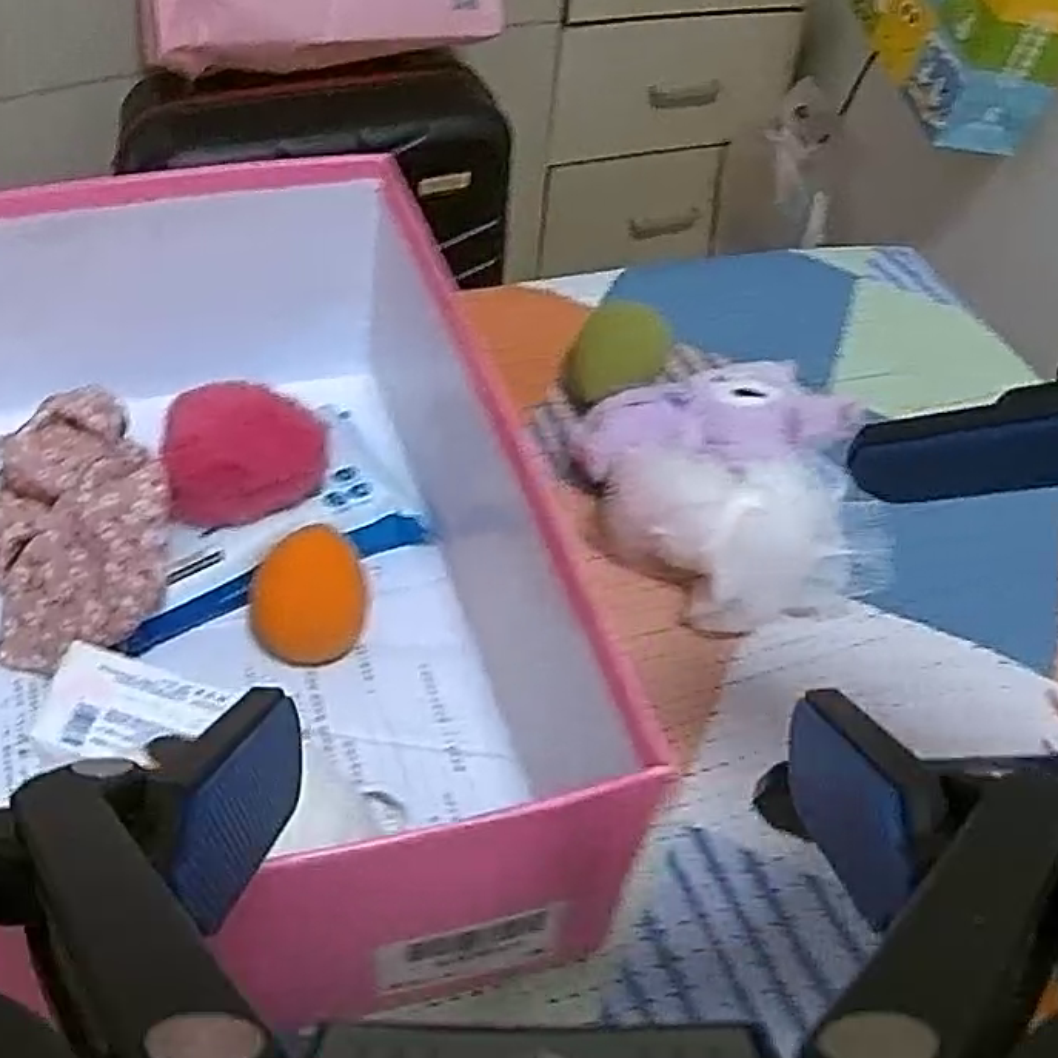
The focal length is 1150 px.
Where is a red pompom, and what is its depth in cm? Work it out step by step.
Pixel: (242, 455)
Endpoints: (162, 455), (327, 455)
Apparent size = 327 - 162 = 165 px
Actual size ≈ 5.7 cm
Depth = focal length · actual size / apparent size = 1150 · 5.7 / 165 = 39.7 cm
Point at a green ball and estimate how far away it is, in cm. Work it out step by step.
Pixel: (627, 342)
Endpoints: (563, 368), (669, 326)
Apparent size = √((669 - 563)² + (368 - 326)²) = 114 px
Actual size ≈ 5.1 cm
Depth = focal length · actual size / apparent size = 1150 · 5.1 / 114 = 51.4 cm
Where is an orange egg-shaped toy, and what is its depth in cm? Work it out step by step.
Pixel: (310, 585)
Endpoints: (308, 525), (308, 666)
Apparent size = 666 - 525 = 141 px
Actual size ≈ 4.7 cm
Depth = focal length · actual size / apparent size = 1150 · 4.7 / 141 = 38.3 cm
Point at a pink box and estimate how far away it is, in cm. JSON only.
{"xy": [293, 273], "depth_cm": 45.0}
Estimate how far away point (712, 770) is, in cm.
36.8
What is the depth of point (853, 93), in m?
1.307
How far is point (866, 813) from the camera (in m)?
0.116
